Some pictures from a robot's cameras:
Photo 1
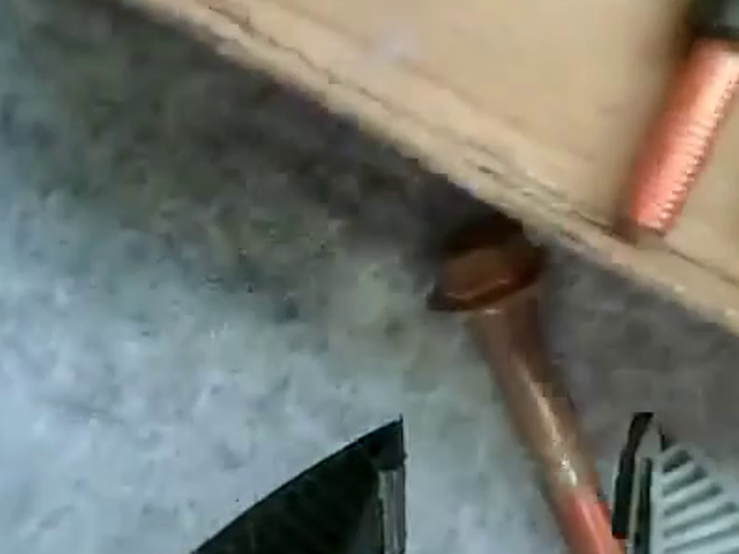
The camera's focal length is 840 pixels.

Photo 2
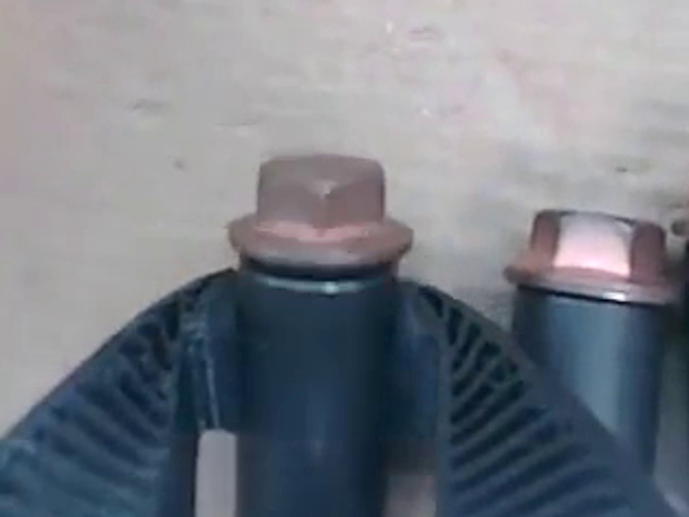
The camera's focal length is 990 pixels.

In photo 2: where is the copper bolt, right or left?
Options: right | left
right
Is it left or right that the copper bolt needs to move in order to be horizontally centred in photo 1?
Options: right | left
left
